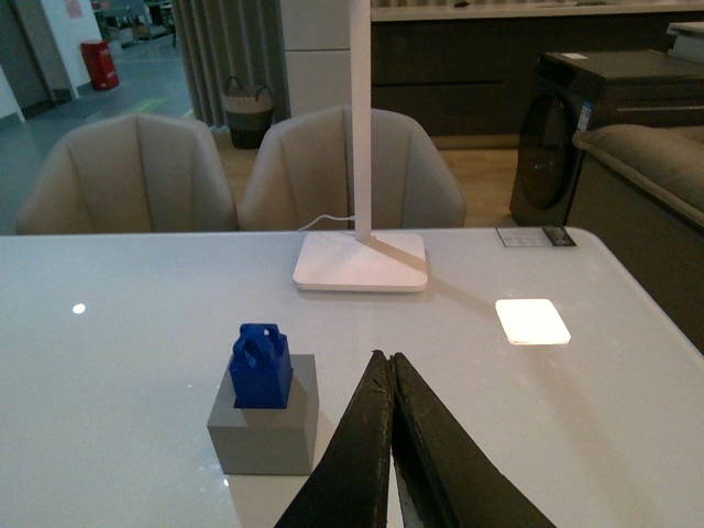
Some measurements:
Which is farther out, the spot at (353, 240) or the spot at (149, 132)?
spot at (149, 132)

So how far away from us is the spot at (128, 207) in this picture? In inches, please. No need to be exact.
39

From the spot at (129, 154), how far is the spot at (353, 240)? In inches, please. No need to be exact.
23

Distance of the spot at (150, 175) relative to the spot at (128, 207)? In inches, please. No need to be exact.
3

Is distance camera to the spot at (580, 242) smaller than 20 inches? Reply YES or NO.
NO.

